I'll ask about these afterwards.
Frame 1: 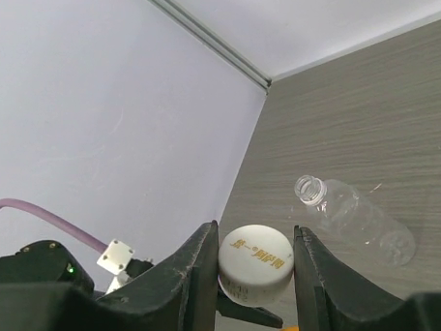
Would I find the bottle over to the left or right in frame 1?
Right
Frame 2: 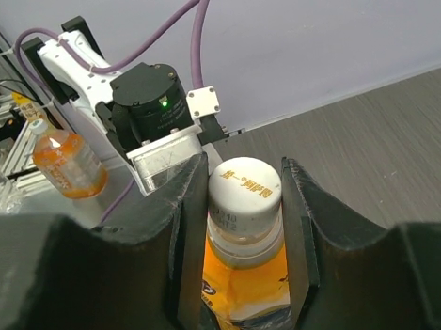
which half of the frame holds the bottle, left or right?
Left
